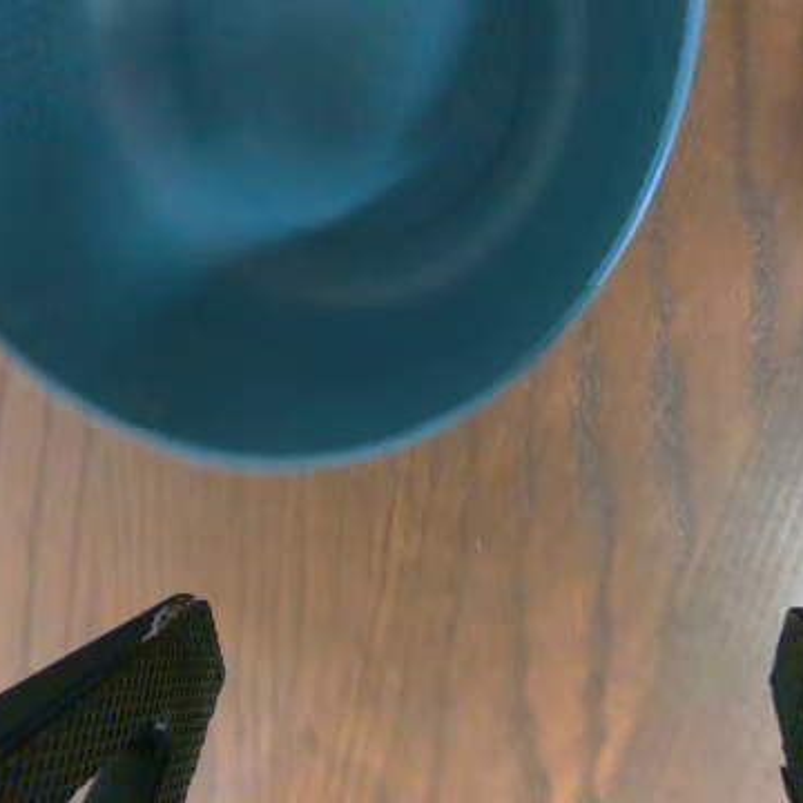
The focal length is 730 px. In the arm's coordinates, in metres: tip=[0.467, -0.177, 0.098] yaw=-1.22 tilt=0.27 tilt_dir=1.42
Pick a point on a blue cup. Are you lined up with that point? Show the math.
Blue cup: pixel (273, 208)
Where the gripper would land: (583, 414)
Error right in the picture ≈ -0.086 m
Error up in the picture ≈ 0.053 m
Picture right, in the arm's axes = (cos(yaw), sin(yaw)) = (cos(-1.22), sin(-1.22)) = (0.344, -0.939)
Picture up, in the arm's axes = (-sin(yaw), cos(yaw)) = (0.939, 0.344)
Move = error right × picture right + error up × picture up = -0.086 × (0.344, -0.939) + 0.053 × (0.939, 0.344) = (0.020, 0.099) m
Goal = tip + move = (0.467, -0.177) + (0.020, 0.099) = (0.487, -0.078) m
Distance to move = √(0.020² + 0.099²) = 0.101 m
Lined up (within 0.02 m)? 0.101 ≥ 0.02, so no
